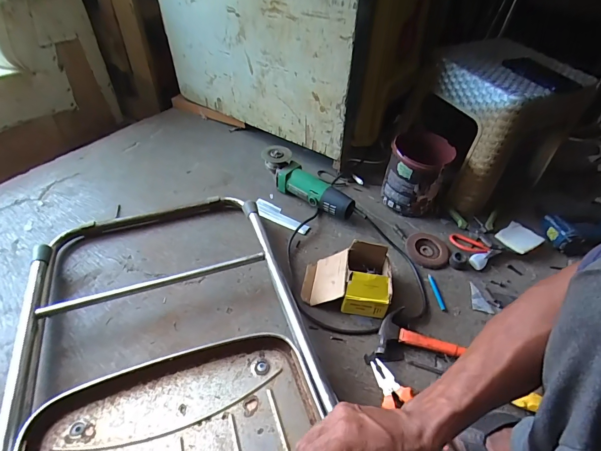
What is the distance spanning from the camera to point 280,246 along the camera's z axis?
0.756 m

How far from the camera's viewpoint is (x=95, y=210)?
0.802m

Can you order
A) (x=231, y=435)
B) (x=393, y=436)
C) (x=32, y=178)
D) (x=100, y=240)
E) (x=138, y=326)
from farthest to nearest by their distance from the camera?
(x=32, y=178) → (x=100, y=240) → (x=138, y=326) → (x=231, y=435) → (x=393, y=436)

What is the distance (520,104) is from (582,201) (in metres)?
0.440

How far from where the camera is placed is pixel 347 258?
67.9cm

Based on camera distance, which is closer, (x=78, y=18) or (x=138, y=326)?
(x=138, y=326)

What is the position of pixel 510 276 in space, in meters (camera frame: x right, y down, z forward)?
(0.449, 0.108, 0.748)

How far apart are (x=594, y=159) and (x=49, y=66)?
1.620 m

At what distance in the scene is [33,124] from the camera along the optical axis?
102.0 cm

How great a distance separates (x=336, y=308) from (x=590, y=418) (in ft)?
1.417

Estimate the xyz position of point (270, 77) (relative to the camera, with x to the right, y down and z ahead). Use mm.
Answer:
(-74, -358, 847)

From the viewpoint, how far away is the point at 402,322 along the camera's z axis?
2.085 ft

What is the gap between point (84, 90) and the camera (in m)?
1.089

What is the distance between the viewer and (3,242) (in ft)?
2.354

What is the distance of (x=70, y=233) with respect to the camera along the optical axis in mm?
718

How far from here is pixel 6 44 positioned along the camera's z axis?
0.891m

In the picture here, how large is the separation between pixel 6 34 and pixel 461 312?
49.46 inches

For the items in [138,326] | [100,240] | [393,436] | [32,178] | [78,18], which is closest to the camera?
[393,436]

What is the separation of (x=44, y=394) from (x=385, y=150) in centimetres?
90.5

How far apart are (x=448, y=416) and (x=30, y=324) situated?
0.601 metres

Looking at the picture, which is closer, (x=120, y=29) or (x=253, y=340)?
(x=253, y=340)

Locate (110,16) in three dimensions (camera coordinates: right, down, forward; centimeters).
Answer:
(-55.4, -60.9, 101.6)

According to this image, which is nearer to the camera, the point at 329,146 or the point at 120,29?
the point at 329,146
